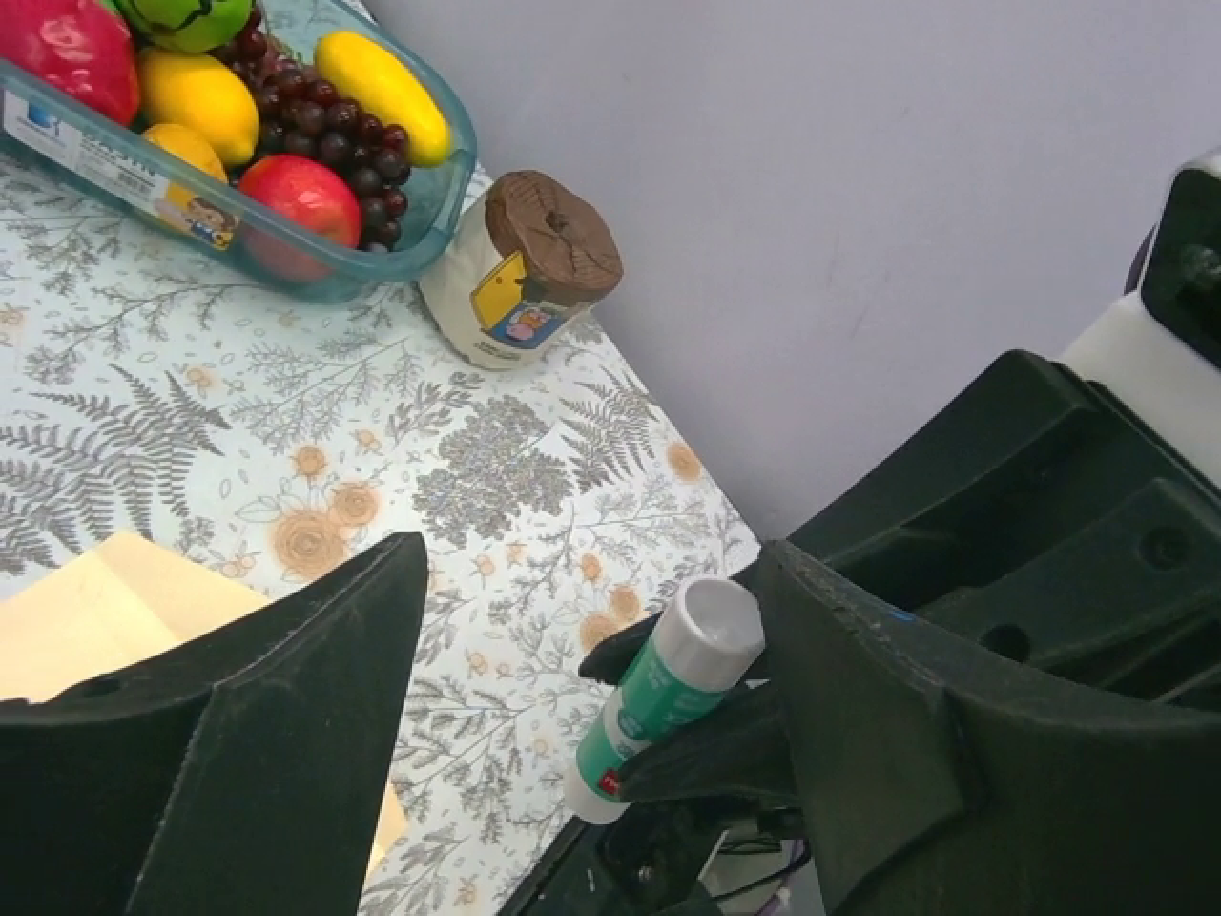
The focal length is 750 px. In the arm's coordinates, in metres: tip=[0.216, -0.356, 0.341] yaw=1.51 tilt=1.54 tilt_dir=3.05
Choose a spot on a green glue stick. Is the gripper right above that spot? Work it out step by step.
Green glue stick: at (706, 640)
Going straight down, the gripper lands at: (179, 824)
Offset right in the picture ≈ 0.017 m
Offset up in the picture ≈ -0.018 m, ignoring height (the point only appears above the landing spot because of the viewpoint)
Picture right, in the arm's axes = (cos(yaw), sin(yaw)) = (cos(1.51), sin(1.51)) = (0.061, 0.998)
Picture up, in the arm's axes = (-sin(yaw), cos(yaw)) = (-0.998, 0.061)
Move = offset right × picture right + offset up × picture up = 0.017 × (0.061, 0.998) + (-0.018) × (-0.998, 0.061) = (0.019, 0.016) m
Goal = tip + move = (0.216, -0.356) + (0.019, 0.016) = (0.235, -0.340) m
Length of the move = √(0.019² + 0.016²) = 0.025 m
Lined up (within 0.02 m)? 0.025 ≥ 0.02, so no
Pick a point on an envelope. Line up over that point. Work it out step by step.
Envelope: at (128, 600)
Going straight down, the gripper lands at: (179, 824)
Offset right in the picture ≈ -0.057 m
Offset up in the picture ≈ 0.098 m
Picture right, in the arm's axes = (cos(yaw), sin(yaw)) = (cos(1.51), sin(1.51)) = (0.061, 0.998)
Picture up, in the arm's axes = (-sin(yaw), cos(yaw)) = (-0.998, 0.061)
Move = offset right × picture right + offset up × picture up = -0.057 × (0.061, 0.998) + 0.098 × (-0.998, 0.061) = (-0.101, -0.051) m
Goal = tip + move = (0.216, -0.356) + (-0.101, -0.051) = (0.115, -0.407) m
Length of the move = √((-0.101)² + (-0.051)²) = 0.113 m
Lined up before moving (within 0.02 m)? 0.113 ≥ 0.02, so no
